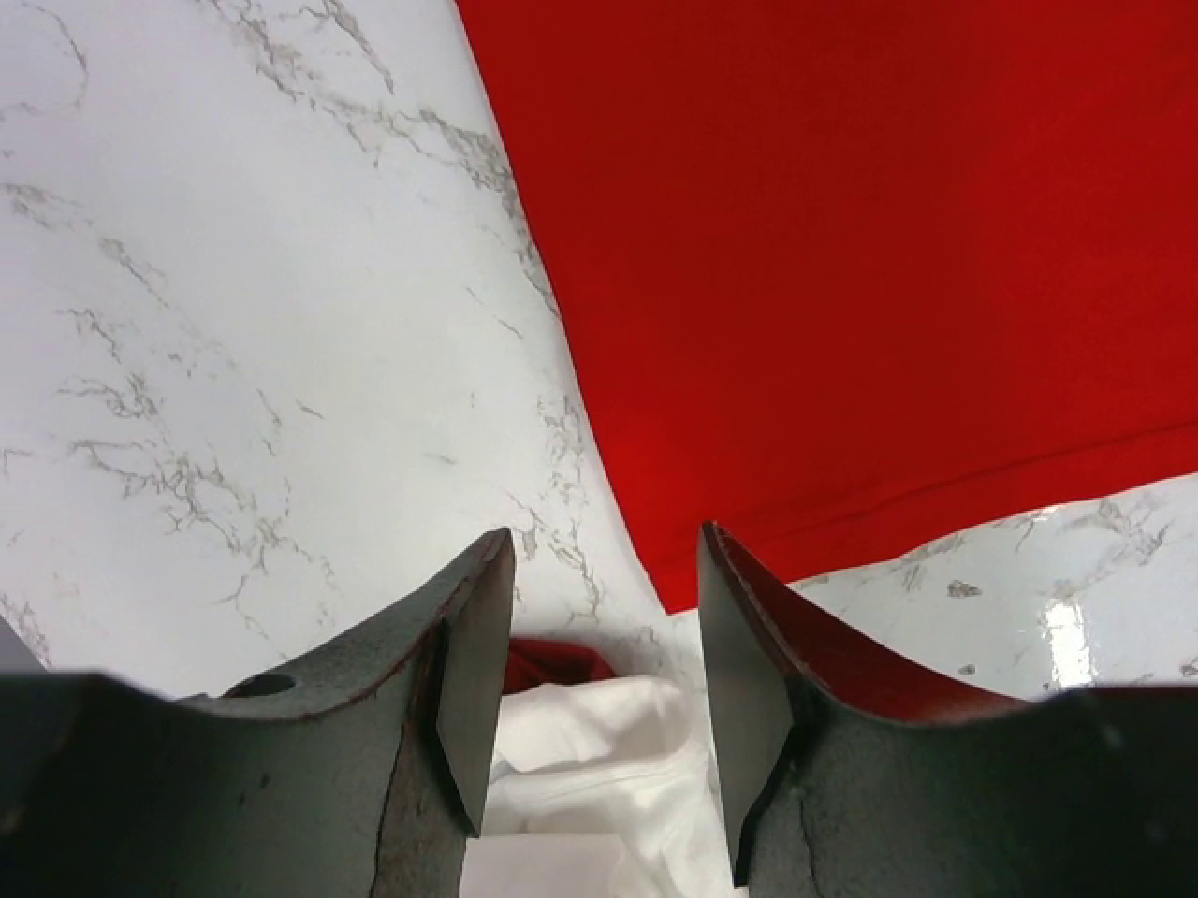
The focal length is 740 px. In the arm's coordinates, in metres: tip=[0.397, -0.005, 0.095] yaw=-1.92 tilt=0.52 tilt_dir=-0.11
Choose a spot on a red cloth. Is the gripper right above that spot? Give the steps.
Red cloth: pixel (867, 244)
Going straight down, the gripper lands at: (638, 416)
Error right in the picture ~ 0.062 m
Error up in the picture ~ 0.051 m
Picture right, in the arm's axes = (cos(yaw), sin(yaw)) = (cos(-1.92), sin(-1.92)) = (-0.342, -0.940)
Picture up, in the arm's axes = (-sin(yaw), cos(yaw)) = (0.940, -0.342)
Move = error right * picture right + error up * picture up = 0.062 * (-0.342, -0.940) + 0.051 * (0.940, -0.342) = (0.027, -0.076) m
Goal = tip + move = (0.397, -0.005) + (0.027, -0.076) = (0.424, -0.081) m
Distance to move = sqrt(0.027**2 + (-0.076)**2) = 0.081 m
Lined up (within 0.02 m)? 0.081 >= 0.02, so no
